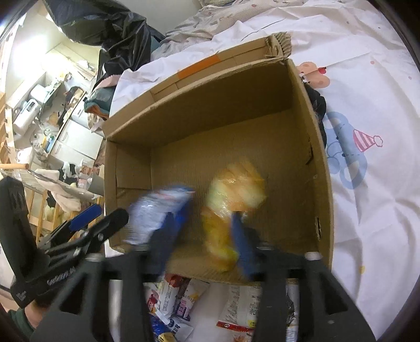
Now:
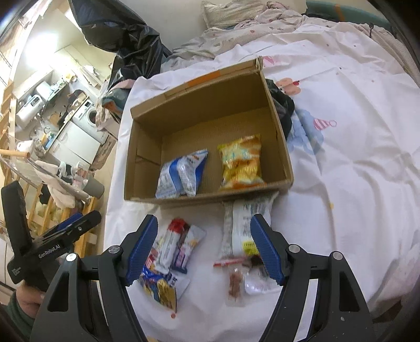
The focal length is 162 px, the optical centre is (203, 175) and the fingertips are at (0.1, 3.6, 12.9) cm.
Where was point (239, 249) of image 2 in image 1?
[244, 323]
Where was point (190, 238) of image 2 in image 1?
[190, 292]
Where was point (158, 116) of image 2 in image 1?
[141, 128]
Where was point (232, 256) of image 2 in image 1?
[236, 324]
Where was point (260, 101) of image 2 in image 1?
[282, 102]
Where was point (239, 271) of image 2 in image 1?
[243, 337]
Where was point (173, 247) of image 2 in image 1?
[172, 300]
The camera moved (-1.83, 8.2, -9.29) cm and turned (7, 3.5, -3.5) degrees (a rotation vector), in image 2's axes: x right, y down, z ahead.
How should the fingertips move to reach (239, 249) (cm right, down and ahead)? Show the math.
Match in image 1: (244, 323)
Lens distortion: too large to triangulate
Depth ~ 18.9 cm
Right of the camera ~ 4.6 cm
Down from the camera ~ 9.5 cm
From the fingertips = (right, down, depth) - fingertips = (4.6, 9.5, 18.9) - (0.1, 3.6, 12.9) = (4.5, 5.9, 6.0) cm
Would closing now pinch that exact spot? no
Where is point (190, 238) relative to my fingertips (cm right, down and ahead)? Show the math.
Match in image 1: (190, 292)
Lens distortion: too large to triangulate
Depth ~ 25.8 cm
Right of the camera ~ -2.2 cm
Down from the camera ~ 10.6 cm
From the fingertips = (right, down, depth) - fingertips = (-2.2, 10.6, 25.8) - (0.1, 3.6, 12.9) = (-2.3, 7.0, 12.9) cm
Would closing now pinch that exact spot? no
